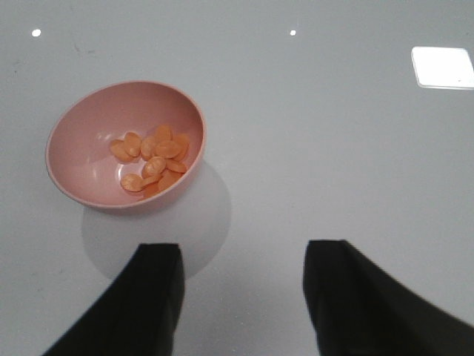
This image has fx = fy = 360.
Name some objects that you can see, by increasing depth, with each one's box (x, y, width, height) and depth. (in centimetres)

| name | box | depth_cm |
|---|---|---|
| orange carrot slice | [141, 174, 21, 14] | 33.3 |
| orange carrot slice | [143, 182, 18, 17] | 33.5 |
| orange carrot slice | [158, 171, 21, 20] | 33.6 |
| orange carrot slice | [141, 156, 25, 22] | 33.8 |
| orange carrot slice | [166, 159, 21, 14] | 33.8 |
| orange carrot slice | [120, 174, 23, 18] | 34.0 |
| orange carrot slice | [155, 140, 26, 19] | 34.5 |
| pink bowl | [46, 82, 160, 132] | 34.9 |
| orange carrot slice | [173, 134, 17, 27] | 35.1 |
| orange carrot slice | [109, 139, 25, 23] | 35.9 |
| orange carrot slice | [155, 125, 18, 17] | 35.9 |
| orange carrot slice | [141, 136, 17, 25] | 36.0 |
| orange carrot slice | [124, 132, 17, 25] | 36.2 |

